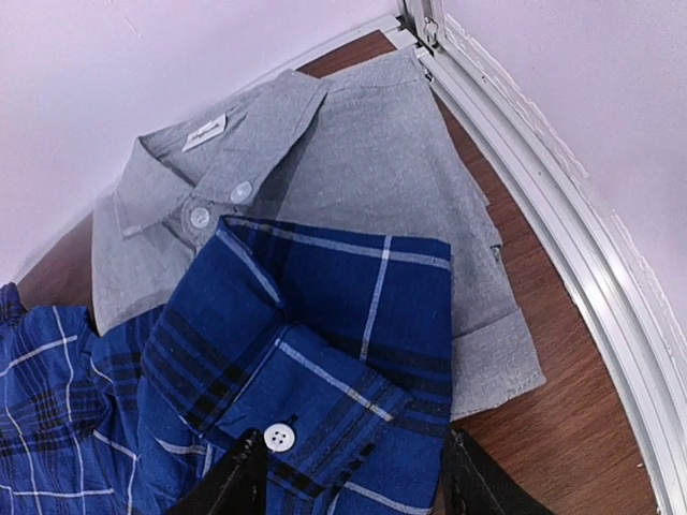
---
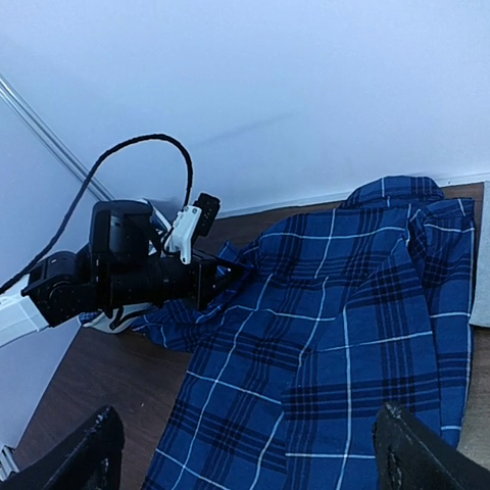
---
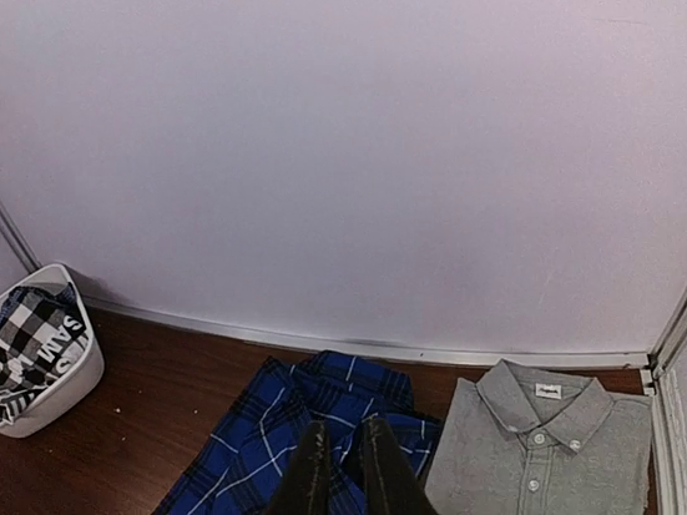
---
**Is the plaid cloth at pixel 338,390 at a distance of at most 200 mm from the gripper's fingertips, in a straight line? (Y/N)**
N

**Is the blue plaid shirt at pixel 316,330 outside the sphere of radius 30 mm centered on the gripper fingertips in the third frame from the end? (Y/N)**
Y

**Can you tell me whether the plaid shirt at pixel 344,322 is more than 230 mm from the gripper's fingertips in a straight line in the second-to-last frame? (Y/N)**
Y

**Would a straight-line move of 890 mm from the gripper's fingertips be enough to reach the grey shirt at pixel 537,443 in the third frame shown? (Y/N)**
Y

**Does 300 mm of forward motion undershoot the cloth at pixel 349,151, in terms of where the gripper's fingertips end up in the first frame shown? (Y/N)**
N

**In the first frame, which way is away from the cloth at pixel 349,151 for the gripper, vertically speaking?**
down

